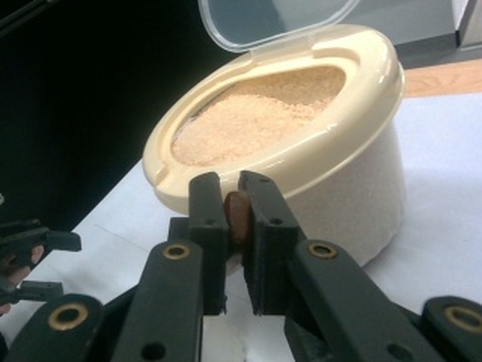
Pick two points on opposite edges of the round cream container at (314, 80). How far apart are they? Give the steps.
Physical size ≈ 19.3 cm
Edges: (185, 94), (399, 156)
Apparent size = √((399 - 185)² + (156 - 94)²) = 223 px
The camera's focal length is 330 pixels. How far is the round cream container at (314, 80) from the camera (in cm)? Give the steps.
Depth = focal length · physical size / apparent size = 330 · 19.3 / 223 = 28.6 cm
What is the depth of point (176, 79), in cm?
147.8
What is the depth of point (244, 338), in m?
0.274
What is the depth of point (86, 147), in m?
1.245
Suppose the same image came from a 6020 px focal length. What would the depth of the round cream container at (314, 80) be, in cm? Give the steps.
Depth = focal length · physical size / apparent size = 6020 · 19.3 / 223 = 521.0 cm
